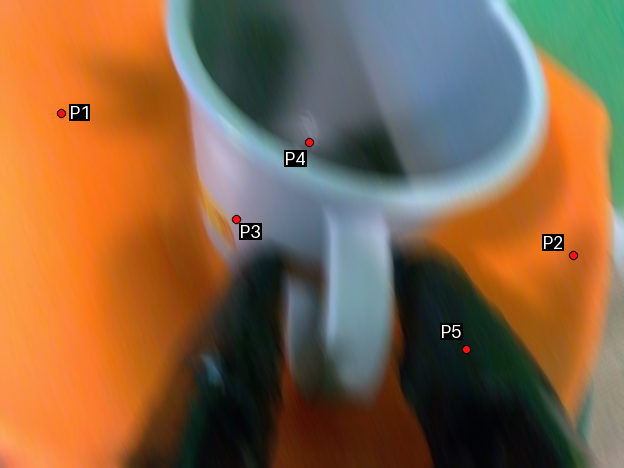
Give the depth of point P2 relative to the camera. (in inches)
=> 5.4
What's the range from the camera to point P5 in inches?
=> 2.5
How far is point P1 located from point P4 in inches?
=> 3.2
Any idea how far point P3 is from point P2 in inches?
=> 4.6
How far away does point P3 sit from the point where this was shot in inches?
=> 3.8
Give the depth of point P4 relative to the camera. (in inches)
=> 5.9
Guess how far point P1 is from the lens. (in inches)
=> 4.8
